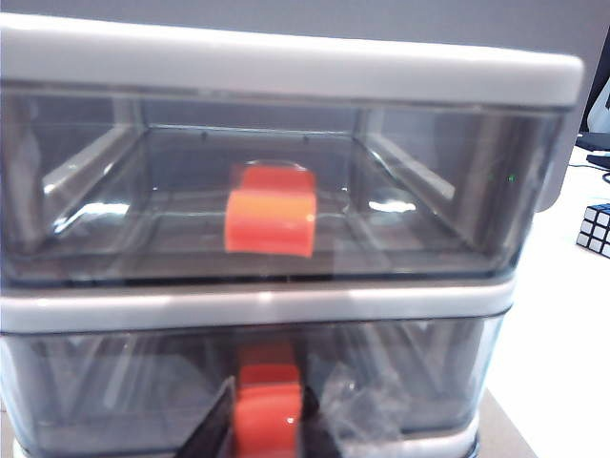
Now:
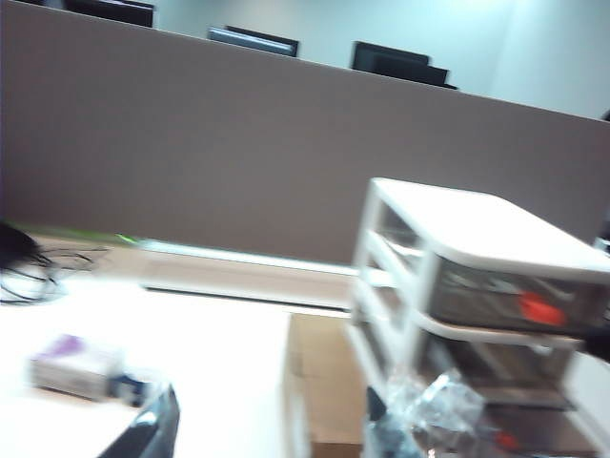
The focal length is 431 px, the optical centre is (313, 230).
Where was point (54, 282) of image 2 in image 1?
out of view
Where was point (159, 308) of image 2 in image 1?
out of view
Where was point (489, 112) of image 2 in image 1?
out of view
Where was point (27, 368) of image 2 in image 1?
out of view
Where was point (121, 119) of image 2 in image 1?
out of view
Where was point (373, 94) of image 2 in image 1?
out of view
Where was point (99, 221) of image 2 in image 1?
out of view
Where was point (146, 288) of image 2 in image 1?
out of view
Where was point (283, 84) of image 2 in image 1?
out of view
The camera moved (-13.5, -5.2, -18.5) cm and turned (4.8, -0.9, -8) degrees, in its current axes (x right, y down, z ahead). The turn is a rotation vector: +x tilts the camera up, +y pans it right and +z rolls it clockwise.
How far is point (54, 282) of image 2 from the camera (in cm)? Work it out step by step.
Match in image 1: out of view, so can't triangulate
Depth by eye ~ 62.1 cm
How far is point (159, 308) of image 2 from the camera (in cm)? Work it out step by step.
Match in image 1: out of view, so can't triangulate
Depth by eye ~ 61.0 cm
